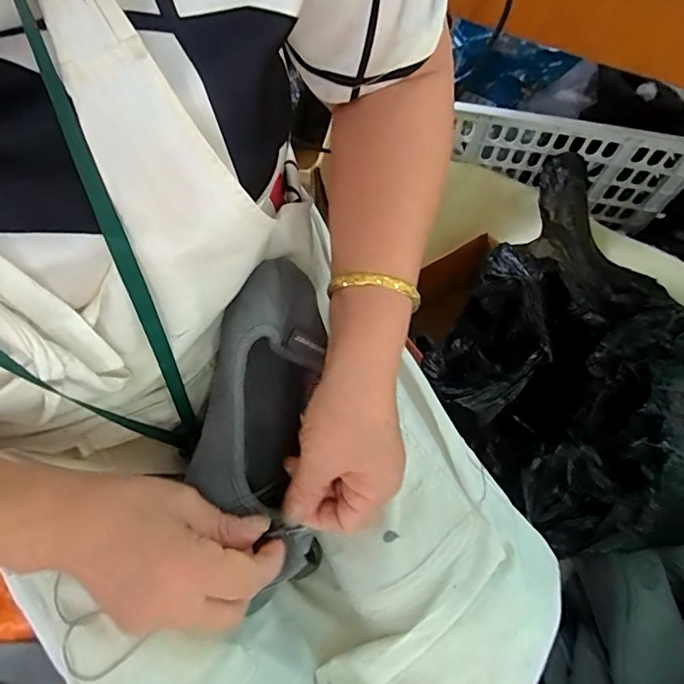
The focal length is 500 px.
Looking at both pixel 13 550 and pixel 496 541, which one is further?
pixel 496 541

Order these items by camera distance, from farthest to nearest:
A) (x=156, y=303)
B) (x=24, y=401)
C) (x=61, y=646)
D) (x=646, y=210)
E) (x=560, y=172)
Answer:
(x=646, y=210) > (x=560, y=172) > (x=61, y=646) > (x=24, y=401) > (x=156, y=303)

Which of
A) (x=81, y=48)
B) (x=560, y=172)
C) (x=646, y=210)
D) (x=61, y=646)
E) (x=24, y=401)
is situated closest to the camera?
(x=81, y=48)

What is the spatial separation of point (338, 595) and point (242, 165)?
32.7 centimetres

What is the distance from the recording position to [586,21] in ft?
1.64

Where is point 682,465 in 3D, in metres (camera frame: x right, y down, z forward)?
(0.381, 0.138, 0.564)

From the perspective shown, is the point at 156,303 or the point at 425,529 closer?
the point at 156,303

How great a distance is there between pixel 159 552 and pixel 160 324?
0.389 feet

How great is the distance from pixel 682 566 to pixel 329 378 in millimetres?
612

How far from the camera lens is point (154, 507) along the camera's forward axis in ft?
0.92

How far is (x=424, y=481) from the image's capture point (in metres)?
0.36

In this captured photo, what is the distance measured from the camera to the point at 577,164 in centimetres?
74.5

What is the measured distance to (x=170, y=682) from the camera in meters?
0.31

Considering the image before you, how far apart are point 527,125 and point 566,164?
0.08 meters

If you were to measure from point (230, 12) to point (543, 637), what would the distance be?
1.306 feet

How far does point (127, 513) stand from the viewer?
0.888 ft

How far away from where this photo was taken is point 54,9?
153 millimetres

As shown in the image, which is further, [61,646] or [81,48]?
[61,646]

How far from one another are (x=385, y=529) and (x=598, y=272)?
598 millimetres

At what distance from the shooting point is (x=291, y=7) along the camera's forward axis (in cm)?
20.3

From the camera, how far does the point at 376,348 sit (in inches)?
11.58

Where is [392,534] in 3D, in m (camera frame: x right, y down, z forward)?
(0.034, 0.131, 0.344)

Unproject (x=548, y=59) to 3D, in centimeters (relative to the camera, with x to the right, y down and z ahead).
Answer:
(31.0, -42.4, 75.6)
